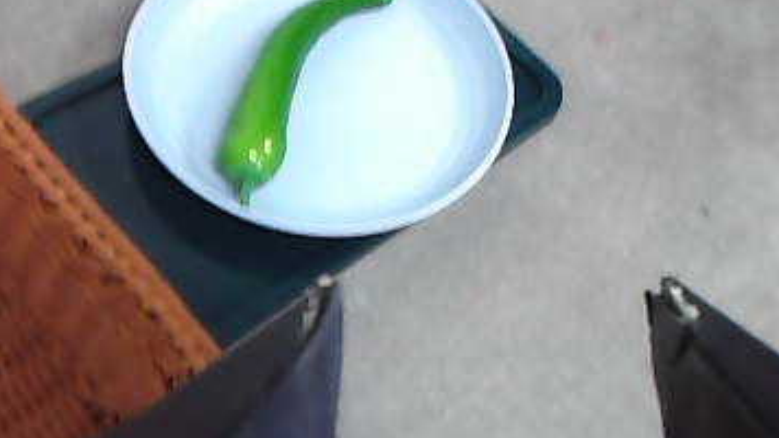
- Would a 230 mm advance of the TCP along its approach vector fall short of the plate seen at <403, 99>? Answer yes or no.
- yes
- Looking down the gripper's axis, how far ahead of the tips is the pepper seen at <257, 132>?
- approximately 340 mm
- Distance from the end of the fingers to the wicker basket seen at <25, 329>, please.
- approximately 354 mm
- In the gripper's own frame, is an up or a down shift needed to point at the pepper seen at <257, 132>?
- down
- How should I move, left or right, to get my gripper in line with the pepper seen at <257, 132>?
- left
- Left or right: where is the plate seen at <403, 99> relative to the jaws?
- left
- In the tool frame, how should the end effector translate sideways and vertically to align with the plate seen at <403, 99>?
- left 53 mm / down 113 mm
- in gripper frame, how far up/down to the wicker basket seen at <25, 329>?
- down 160 mm
